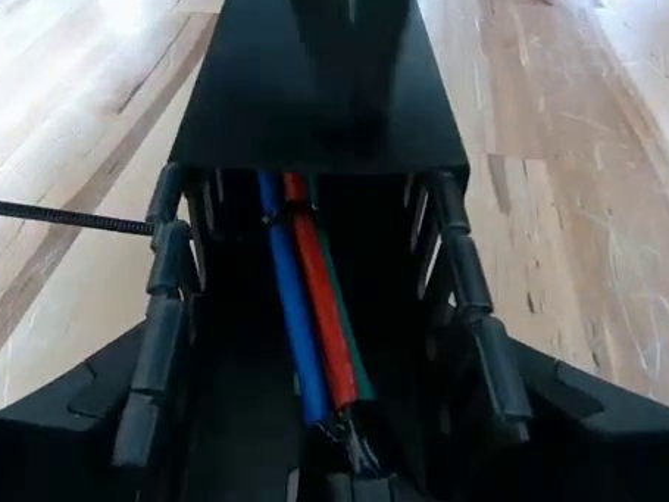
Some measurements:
fingers -> the lid at (303, 92): lateral, vertical, depth? left 0.002 m, up 0.051 m, forward 0.007 m
